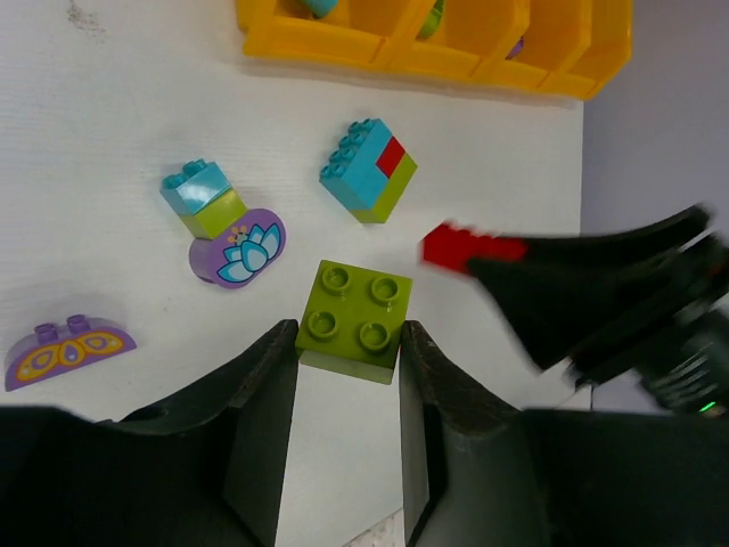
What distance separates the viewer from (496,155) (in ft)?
1.672

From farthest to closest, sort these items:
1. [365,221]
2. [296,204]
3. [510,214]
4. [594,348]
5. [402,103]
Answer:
[510,214] > [402,103] > [365,221] > [296,204] > [594,348]

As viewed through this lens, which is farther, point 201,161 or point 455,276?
point 455,276

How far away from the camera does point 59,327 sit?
10.18 inches

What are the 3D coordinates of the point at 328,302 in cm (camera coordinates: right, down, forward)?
(-1.0, 0.7, 14.0)

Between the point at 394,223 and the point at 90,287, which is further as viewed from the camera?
the point at 394,223

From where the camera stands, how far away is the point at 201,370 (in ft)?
1.040

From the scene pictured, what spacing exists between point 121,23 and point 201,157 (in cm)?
8.7

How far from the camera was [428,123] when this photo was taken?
435 millimetres

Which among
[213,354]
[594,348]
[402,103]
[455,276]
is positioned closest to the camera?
[594,348]

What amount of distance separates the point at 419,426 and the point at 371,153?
0.303 meters

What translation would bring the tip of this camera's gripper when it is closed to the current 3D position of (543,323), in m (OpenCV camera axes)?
(0.107, 0.007, 0.096)

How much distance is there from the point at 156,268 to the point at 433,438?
268 mm

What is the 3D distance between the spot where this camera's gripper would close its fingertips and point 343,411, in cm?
27.6

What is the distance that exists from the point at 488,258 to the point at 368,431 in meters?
0.233

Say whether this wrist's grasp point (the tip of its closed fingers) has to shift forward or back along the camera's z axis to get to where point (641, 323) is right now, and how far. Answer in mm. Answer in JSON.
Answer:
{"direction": "forward", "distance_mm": 56}

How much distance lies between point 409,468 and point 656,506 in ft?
0.228

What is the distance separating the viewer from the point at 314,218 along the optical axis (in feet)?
1.193

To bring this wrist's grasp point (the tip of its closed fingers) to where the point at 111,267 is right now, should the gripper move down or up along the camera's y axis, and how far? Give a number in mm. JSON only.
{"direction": "up", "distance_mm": 25}

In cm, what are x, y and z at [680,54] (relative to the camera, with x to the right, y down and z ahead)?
(41.4, -29.2, 56.8)

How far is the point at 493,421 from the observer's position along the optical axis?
2.78 inches

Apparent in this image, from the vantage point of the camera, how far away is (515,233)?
55.1 cm

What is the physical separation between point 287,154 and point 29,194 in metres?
0.168

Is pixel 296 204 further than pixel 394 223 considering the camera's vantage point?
No

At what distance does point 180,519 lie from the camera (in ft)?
0.201

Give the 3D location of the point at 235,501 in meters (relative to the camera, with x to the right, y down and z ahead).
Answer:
(-0.022, 0.038, 0.077)

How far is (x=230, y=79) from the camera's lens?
30.7 cm
